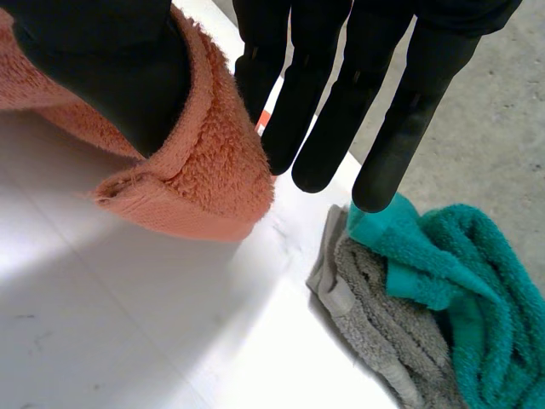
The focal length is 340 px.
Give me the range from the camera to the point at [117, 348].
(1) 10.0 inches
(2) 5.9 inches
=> 2
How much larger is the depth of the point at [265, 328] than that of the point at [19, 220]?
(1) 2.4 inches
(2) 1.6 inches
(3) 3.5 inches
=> 1
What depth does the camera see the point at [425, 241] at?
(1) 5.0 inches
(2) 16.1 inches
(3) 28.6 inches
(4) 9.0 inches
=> 4
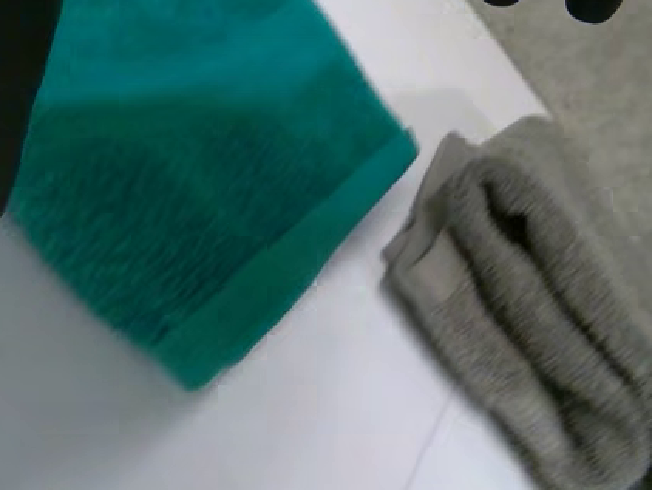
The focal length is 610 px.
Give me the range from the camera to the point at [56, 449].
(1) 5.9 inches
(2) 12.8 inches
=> 1
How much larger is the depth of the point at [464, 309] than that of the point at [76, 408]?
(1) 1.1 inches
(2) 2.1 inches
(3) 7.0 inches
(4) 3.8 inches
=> 4
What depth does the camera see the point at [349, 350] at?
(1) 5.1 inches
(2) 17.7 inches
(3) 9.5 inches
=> 3
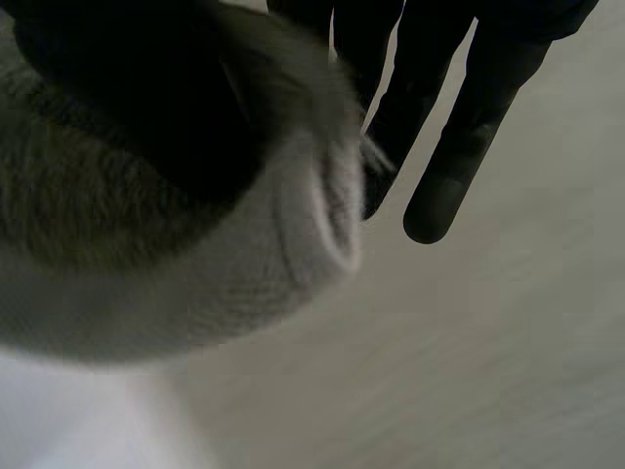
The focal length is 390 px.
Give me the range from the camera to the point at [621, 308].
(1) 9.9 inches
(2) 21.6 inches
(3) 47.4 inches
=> 2
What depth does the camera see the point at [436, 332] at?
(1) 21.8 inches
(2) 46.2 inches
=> 1
